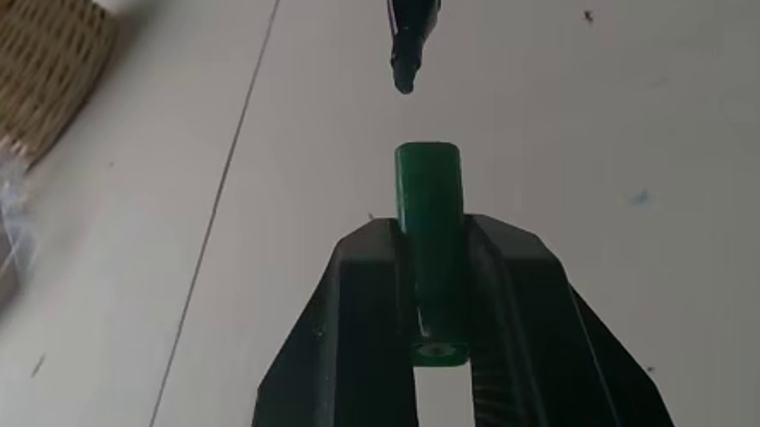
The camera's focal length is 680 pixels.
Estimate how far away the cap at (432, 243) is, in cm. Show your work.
Real span: about 3.2 cm
Opposite edges: (425, 143), (442, 365)
Apparent span = sqrt((442 - 425)^2 + (365 - 143)^2) = 223 px
Depth = focal length * real span / apparent span = 680 * 3.2 / 223 = 9.8 cm
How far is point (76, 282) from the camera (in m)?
0.363
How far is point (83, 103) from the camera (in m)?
0.518
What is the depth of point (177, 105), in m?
0.401
